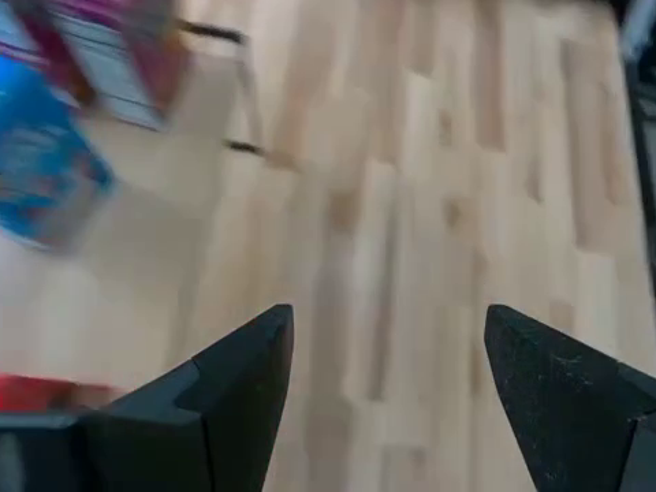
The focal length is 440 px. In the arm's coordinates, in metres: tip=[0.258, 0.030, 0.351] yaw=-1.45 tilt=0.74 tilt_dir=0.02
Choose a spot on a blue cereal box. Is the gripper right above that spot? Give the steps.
Blue cereal box: pixel (2, 148)
Spot straight below the gripper: (336, 406)
Error right in the picture ≈ -0.190 m
Error up in the picture ≈ 0.115 m
Picture right, in the arm's axes = (cos(yaw), sin(yaw)) = (cos(-1.45), sin(-1.45)) = (0.121, -0.993)
Picture up, in the arm's axes = (-sin(yaw), cos(yaw)) = (0.993, 0.121)
Move = error right × picture right + error up × picture up = -0.190 × (0.121, -0.993) + 0.115 × (0.993, 0.121) = (0.091, 0.203) m
Target = tip + move = (0.258, 0.030) + (0.091, 0.203) = (0.349, 0.233) m
Distance to move = √(0.091² + 0.203²) = 0.222 m
Lined up (within 0.02 m)? 0.222 ≥ 0.02, so no
